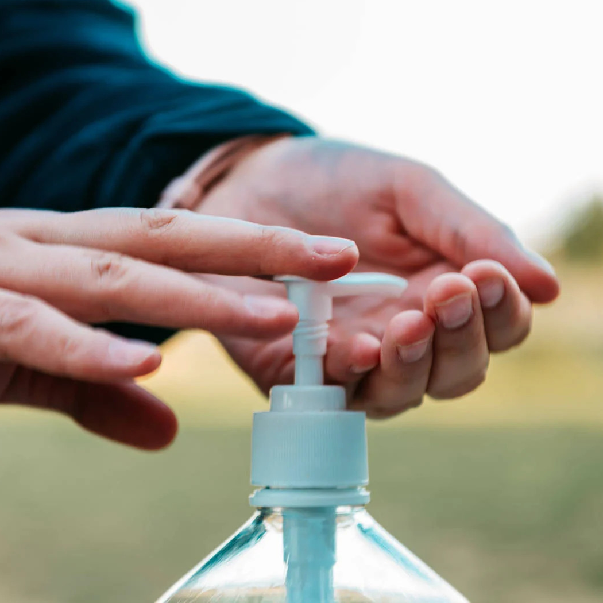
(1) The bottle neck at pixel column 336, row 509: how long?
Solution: Around 2.9 cm, longest side.
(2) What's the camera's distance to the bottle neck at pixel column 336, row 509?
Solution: I'd estimate 36.3 cm.
